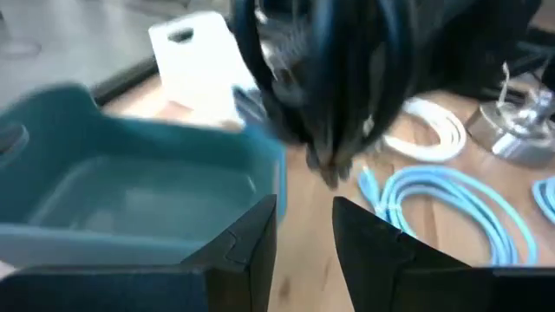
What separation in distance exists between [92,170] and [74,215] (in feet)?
0.181

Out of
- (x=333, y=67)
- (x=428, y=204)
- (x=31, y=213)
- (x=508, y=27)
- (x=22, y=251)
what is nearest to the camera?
(x=333, y=67)

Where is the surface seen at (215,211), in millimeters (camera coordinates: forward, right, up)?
(265, -61, -50)

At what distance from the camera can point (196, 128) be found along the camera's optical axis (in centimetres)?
26.6

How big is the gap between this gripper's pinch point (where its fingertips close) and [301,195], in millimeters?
188

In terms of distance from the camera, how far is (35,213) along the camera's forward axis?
235 mm

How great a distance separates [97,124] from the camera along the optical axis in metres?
0.266

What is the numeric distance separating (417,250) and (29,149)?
284mm

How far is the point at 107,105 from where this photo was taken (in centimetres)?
35.7

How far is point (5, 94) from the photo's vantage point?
5.703 feet

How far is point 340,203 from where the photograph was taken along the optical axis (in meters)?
0.099

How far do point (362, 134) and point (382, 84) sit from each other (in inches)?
0.70

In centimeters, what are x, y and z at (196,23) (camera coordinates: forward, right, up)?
(40.7, -12.2, 19.7)

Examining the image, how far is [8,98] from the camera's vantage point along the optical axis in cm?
170.7

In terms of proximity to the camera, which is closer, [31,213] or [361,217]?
[361,217]

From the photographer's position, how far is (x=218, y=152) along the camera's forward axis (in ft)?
0.930

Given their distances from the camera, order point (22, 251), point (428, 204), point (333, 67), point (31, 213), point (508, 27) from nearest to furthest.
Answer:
point (333, 67) → point (508, 27) → point (22, 251) → point (31, 213) → point (428, 204)

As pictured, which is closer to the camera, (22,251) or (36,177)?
(22,251)

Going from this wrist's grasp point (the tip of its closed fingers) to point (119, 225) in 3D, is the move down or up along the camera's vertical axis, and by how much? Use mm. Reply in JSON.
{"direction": "down", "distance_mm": 38}

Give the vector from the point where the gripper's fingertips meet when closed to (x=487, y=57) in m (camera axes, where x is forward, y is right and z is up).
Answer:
(0.001, 0.073, 0.060)

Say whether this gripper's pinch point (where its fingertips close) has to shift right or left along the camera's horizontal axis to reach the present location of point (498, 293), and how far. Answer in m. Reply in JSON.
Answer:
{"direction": "right", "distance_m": 0.018}

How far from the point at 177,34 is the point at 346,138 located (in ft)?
1.222

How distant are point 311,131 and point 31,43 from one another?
120.06 inches

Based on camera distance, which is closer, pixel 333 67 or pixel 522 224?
pixel 333 67

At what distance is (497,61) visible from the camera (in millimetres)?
111

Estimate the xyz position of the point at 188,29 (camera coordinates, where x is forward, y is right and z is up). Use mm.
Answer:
(398, -130, 186)

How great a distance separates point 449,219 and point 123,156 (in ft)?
1.154
